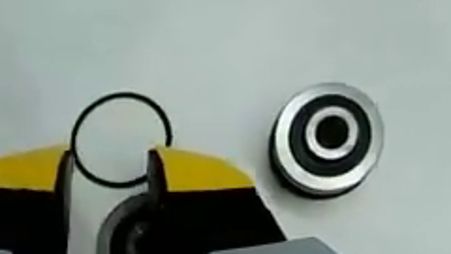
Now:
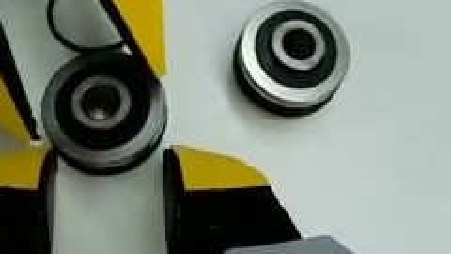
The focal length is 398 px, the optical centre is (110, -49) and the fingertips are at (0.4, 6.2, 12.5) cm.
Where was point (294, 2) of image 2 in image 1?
[321, 86]
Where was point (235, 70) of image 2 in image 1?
[272, 168]
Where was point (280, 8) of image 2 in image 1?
[310, 96]
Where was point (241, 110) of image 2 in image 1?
[279, 198]
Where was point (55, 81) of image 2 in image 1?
[105, 229]
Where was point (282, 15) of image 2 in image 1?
[313, 105]
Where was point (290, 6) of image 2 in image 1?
[318, 91]
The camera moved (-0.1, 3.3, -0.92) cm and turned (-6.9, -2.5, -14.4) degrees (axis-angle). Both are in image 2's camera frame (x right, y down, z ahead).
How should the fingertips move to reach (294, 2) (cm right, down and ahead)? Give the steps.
Match in image 1: (321, 86)
Lens distortion: too large to triangulate
Depth ≈ 13.7 cm
Right of the camera ≈ 6.9 cm
Down from the camera ≈ 1.9 cm
Offset = (right, down, depth) - fingertips = (6.9, 1.9, 13.7) - (0.4, 6.2, 12.5) = (6.5, -4.3, 1.2) cm
Would closing now pinch that exact spot? no
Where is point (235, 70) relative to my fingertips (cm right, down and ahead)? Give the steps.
Match in image 1: (272, 168)
Lens distortion: too large to triangulate
Depth ≈ 13.4 cm
Right of the camera ≈ 4.5 cm
Down from the camera ≈ 4.3 cm
Offset = (right, down, depth) - fingertips = (4.5, 4.3, 13.4) - (0.4, 6.2, 12.5) = (4.1, -1.9, 0.9) cm
Would closing now pinch that exact spot? no
